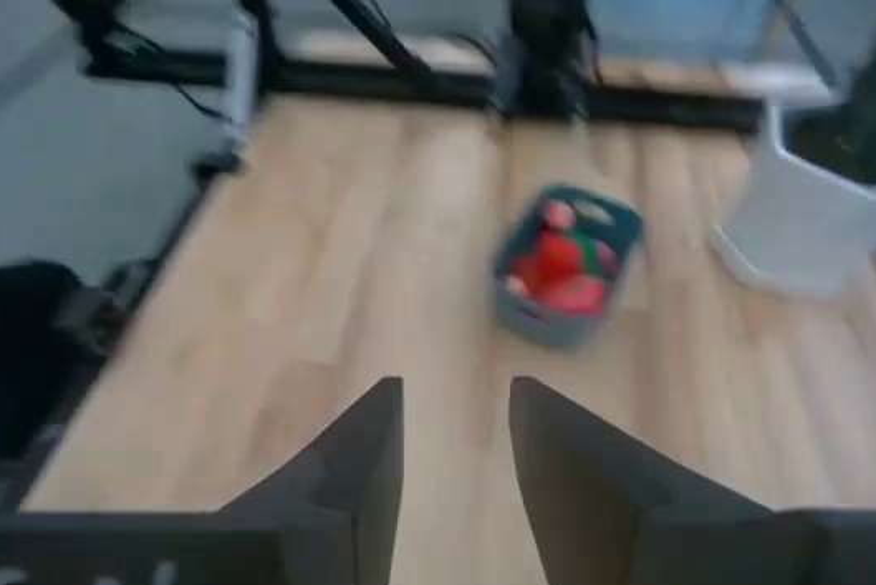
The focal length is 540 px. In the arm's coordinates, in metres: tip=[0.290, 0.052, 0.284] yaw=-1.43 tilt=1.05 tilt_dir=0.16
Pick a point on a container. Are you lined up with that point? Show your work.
Container: pixel (552, 328)
Where the gripper would land, going straight down: below the image
Offset right in the image ≈ 0.093 m
Offset up in the image ≈ 0.208 m
Image right, in the arm's axes = (cos(yaw), sin(yaw)) = (cos(-1.43), sin(-1.43)) = (0.140, -0.990)
Image up, in the arm's axes = (-sin(yaw), cos(yaw)) = (0.990, 0.140)
Move = offset right × image right + offset up × image up = 0.093 × (0.140, -0.990) + 0.208 × (0.990, 0.140) = (0.219, -0.063) m
Goal = tip + move = (0.290, 0.052) + (0.219, -0.063) = (0.509, -0.011) m
Distance to move = √(0.219² + (-0.063)²) = 0.228 m
Lined up (within 0.02 m)? 0.228 ≥ 0.02, so no
